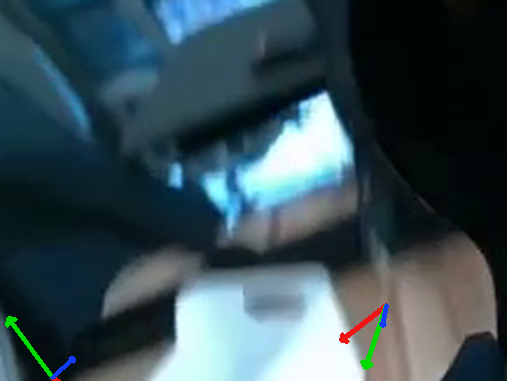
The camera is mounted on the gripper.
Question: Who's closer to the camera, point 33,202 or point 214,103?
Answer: Between point 33,202 and point 214,103, the one that comes first in depth is point 33,202.

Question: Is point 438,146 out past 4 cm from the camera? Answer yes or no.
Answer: yes

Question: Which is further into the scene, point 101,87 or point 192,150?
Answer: Checking point 101,87 against point 192,150, the farther from the camera turns out to be point 101,87.

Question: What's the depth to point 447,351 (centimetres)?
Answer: Point 447,351 has a depth from the camera of 50.6 cm.

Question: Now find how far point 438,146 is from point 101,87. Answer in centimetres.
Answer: Measured point to point, point 101,87 and point 438,146 are 207.7 cm apart.

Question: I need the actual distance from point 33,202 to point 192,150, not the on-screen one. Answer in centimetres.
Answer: The estimated distance from point 192,150 to point 33,202 is 44.5 cm.

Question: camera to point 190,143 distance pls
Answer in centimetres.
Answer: In this image, the depth of point 190,143 is roughly 108.3 cm.

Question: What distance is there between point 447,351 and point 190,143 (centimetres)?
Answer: distance from point 447,351 to point 190,143 is roughly 63.8 cm

